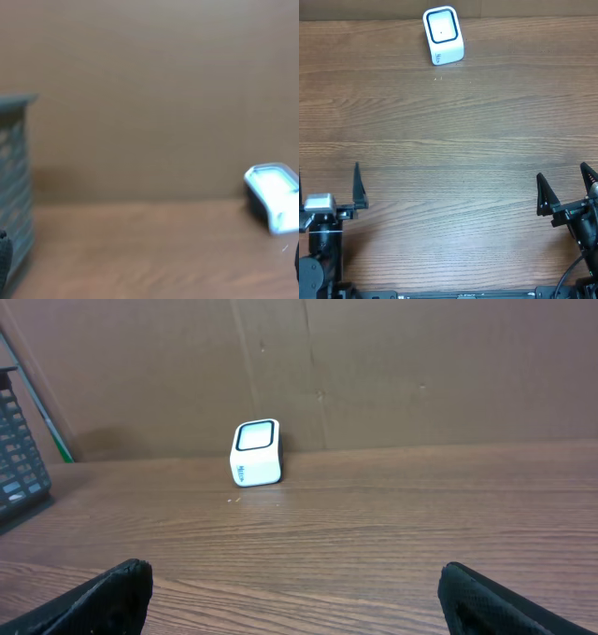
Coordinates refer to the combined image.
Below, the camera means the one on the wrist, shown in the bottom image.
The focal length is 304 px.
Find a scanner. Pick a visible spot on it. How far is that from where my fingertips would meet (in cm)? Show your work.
Where the fingertips would meet: pixel (295, 576), depth ≈ 9.5 cm
Scanner: pixel (256, 452), depth ≈ 54.4 cm
Ahead = object depth − fingertip depth = 54.4 − 9.5 = 44.9 cm
Right of the fingertips ≈ -7.1 cm
Down from the fingertips ≈ -5.8 cm
Distance = √(ahead² + right² + down²) = √(44.9² + (-7.1)² + (-5.8)²) = 45.8 cm
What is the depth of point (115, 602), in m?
0.078
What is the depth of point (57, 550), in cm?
47.8
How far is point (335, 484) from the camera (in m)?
0.512
